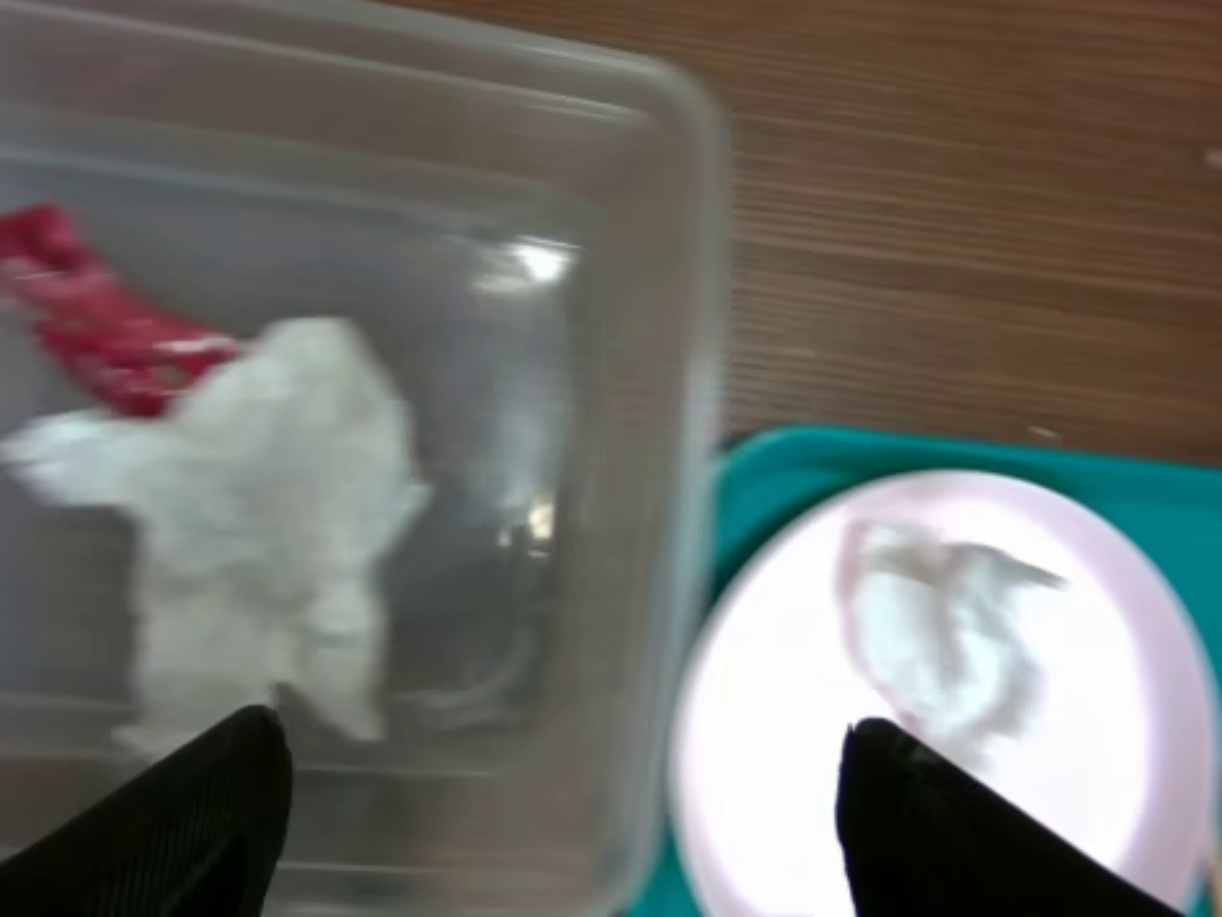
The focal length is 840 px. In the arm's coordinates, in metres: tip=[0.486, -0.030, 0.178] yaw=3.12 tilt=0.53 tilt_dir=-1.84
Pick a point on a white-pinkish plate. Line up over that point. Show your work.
White-pinkish plate: pixel (1109, 765)
Where the gripper would land: (485, 589)
Offset right in the picture ≈ 0.218 m
Offset up in the picture ≈ -0.062 m
Picture right, in the arm's axes = (cos(yaw), sin(yaw)) = (cos(3.12), sin(3.12)) = (-1.000, 0.022)
Picture up, in the arm's axes = (-sin(yaw), cos(yaw)) = (-0.022, -1.000)
Move = offset right * picture right + offset up * picture up = 0.218 * (-1.000, 0.022) + (-0.062) * (-0.022, -1.000) = (-0.217, 0.067) m
Goal = tip + move = (0.486, -0.030) + (-0.217, 0.067) = (0.269, 0.037) m
Length of the move = sqrt((-0.217)^2 + 0.067^2) = 0.227 m
Already lined up (within 0.02 m)? 0.227 >= 0.02, so no
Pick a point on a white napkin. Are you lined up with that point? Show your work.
White napkin: pixel (269, 492)
Where the gripper would land: (485, 589)
Offset right in the picture ≈ -0.059 m
Offset up in the picture ≈ 0.030 m
Picture right, in the arm's axes = (cos(yaw), sin(yaw)) = (cos(3.12), sin(3.12)) = (-1.000, 0.022)
Picture up, in the arm's axes = (-sin(yaw), cos(yaw)) = (-0.022, -1.000)
Move = offset right * picture right + offset up * picture up = -0.059 * (-1.000, 0.022) + 0.030 * (-0.022, -1.000) = (0.058, -0.031) m
Goal = tip + move = (0.486, -0.030) + (0.058, -0.031) = (0.544, -0.061) m
Length of the move = sqrt(0.058^2 + (-0.031)^2) = 0.066 m
Lined up (within 0.02 m)? 0.066 >= 0.02, so no
